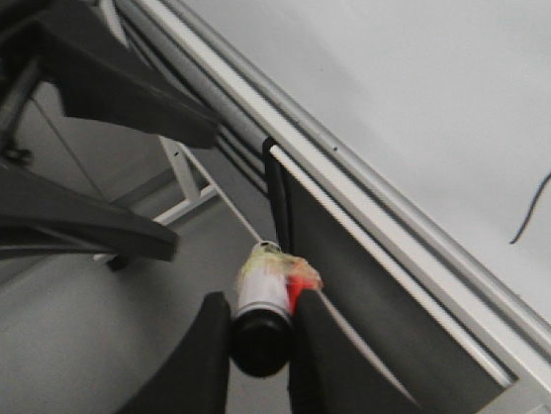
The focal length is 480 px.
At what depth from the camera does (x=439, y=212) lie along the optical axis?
300 mm

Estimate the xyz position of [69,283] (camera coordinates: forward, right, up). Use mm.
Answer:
(1311, -557, -207)

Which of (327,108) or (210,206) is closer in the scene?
(327,108)

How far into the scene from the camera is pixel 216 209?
1389mm

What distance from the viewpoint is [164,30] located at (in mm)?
570

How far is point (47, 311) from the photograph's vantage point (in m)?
1.273

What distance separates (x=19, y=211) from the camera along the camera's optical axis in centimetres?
14.4

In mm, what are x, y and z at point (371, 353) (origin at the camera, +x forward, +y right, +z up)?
(661, 129, -196)

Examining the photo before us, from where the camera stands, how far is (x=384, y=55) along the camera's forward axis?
262 millimetres

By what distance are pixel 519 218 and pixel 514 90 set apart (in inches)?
2.79

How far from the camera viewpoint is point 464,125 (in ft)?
0.790

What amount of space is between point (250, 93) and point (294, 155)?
0.081 meters

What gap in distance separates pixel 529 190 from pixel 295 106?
0.202m

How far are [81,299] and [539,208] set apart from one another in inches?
49.29

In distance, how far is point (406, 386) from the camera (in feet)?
2.054

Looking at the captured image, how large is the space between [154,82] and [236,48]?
26.1 cm

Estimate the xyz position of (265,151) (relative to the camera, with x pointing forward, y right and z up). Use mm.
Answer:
(520, -11, 60)

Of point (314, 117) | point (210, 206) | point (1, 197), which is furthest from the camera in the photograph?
point (210, 206)

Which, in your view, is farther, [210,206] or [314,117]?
[210,206]

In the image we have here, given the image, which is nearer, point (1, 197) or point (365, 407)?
point (365, 407)

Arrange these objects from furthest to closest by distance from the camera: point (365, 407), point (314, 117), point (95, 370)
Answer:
point (95, 370) → point (314, 117) → point (365, 407)

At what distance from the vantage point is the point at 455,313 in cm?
35.4

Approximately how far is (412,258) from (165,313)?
0.985 meters
